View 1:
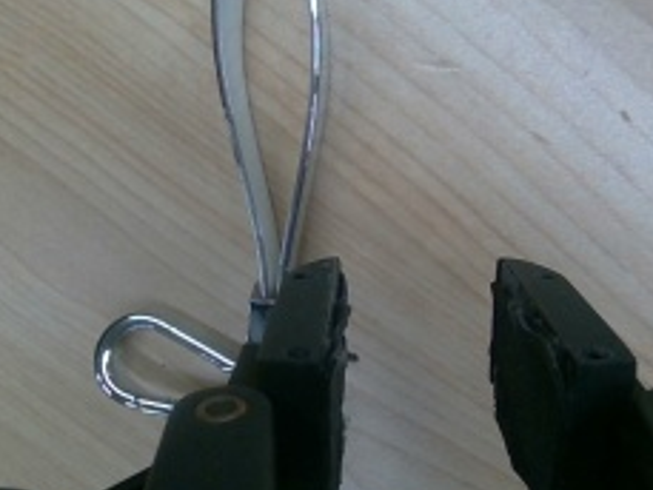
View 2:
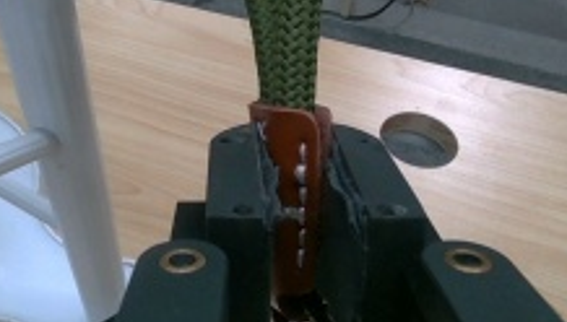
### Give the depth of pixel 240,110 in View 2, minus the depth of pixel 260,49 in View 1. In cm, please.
23.5 cm

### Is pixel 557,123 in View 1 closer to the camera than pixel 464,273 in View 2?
No

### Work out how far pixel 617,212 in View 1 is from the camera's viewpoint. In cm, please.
12.7 cm

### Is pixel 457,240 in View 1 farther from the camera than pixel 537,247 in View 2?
No

